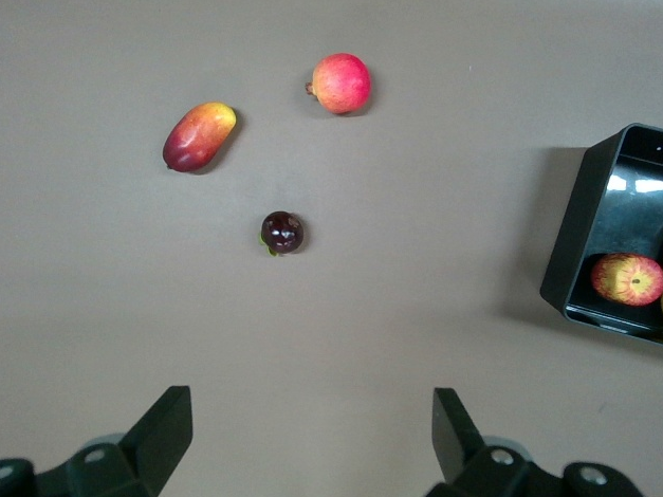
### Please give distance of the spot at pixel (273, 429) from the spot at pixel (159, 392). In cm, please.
19.8 centimeters.

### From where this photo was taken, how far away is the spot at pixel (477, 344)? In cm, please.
60.4 centimeters.

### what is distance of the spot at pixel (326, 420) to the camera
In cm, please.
64.0 centimeters.

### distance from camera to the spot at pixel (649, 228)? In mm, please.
564 millimeters.

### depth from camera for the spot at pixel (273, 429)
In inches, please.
25.7 inches.

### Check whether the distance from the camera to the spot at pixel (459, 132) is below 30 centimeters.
No.

